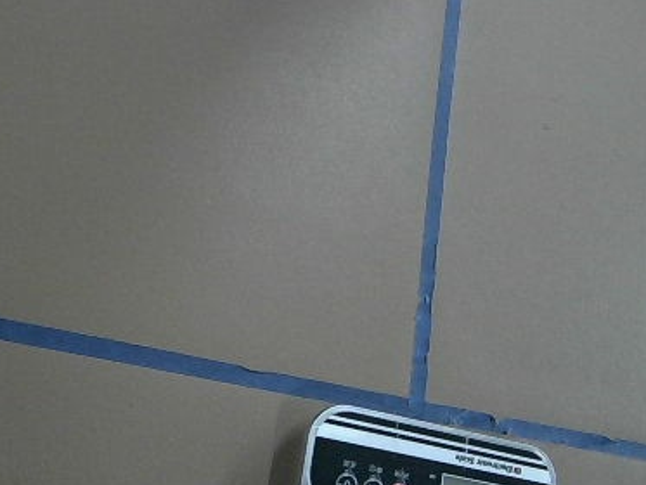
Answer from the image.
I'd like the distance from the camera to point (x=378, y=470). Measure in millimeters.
Roughly 402 mm.
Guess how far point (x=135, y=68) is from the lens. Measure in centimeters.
Roughly 40.9 cm.
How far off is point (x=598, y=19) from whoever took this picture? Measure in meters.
Roughly 0.555 m.
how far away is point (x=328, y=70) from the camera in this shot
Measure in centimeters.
Roughly 45.8 cm.
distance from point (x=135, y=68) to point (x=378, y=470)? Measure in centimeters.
Roughly 23.7 cm.
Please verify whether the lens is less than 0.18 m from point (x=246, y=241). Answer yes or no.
No.
